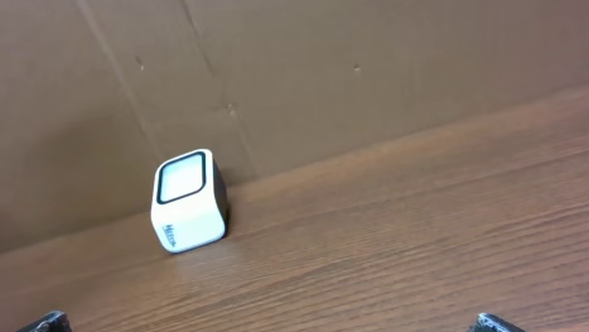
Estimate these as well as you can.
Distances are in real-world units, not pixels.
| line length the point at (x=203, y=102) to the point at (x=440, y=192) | 36.8 cm |
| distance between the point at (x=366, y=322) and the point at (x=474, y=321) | 8.0 cm |
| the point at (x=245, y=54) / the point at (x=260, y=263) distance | 30.8 cm |
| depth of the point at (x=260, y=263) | 45.2 cm |
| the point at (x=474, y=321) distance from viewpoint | 30.1 cm |
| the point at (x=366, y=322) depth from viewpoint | 33.1 cm |
